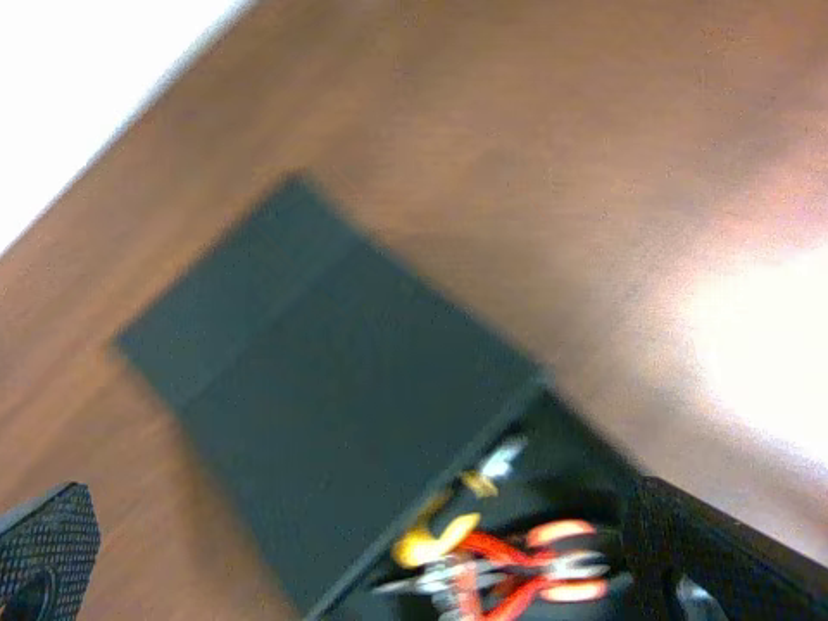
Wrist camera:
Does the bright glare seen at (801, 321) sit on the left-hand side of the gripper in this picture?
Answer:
No.
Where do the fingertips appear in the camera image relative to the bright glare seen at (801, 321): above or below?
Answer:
Below.
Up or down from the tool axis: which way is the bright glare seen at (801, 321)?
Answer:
down
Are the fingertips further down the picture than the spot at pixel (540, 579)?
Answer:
No.
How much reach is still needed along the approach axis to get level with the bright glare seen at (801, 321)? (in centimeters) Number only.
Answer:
28.4
